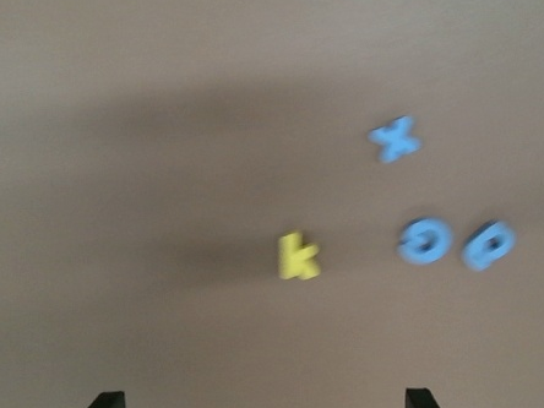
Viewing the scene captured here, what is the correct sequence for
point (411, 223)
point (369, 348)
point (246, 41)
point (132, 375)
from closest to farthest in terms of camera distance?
point (246, 41)
point (411, 223)
point (369, 348)
point (132, 375)

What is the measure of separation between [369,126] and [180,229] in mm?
150

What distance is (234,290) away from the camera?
1.164ft

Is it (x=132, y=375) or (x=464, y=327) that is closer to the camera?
(x=464, y=327)

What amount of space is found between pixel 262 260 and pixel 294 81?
127 millimetres

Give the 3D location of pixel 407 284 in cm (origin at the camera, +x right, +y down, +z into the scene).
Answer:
(10.0, 6.0, 34.2)

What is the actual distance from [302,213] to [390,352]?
132 mm

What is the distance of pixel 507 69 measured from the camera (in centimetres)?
29.5

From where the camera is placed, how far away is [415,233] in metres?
0.325

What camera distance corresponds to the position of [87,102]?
324mm

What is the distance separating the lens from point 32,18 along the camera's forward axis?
0.311 metres

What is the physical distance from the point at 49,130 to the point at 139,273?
0.117 m

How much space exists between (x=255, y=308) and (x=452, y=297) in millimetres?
148

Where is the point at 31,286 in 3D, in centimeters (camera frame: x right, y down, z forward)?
(-18.4, 6.3, 36.8)

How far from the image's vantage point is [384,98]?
307 mm

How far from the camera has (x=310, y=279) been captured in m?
0.347

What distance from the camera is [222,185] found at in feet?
1.091

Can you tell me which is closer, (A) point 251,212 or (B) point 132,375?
(A) point 251,212

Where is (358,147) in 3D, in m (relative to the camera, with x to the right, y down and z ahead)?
(0.058, -0.038, 0.317)

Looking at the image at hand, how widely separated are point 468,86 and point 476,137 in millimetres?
34

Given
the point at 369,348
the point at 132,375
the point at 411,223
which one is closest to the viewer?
the point at 411,223

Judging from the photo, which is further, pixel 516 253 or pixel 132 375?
pixel 132 375

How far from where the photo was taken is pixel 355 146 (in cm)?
31.7
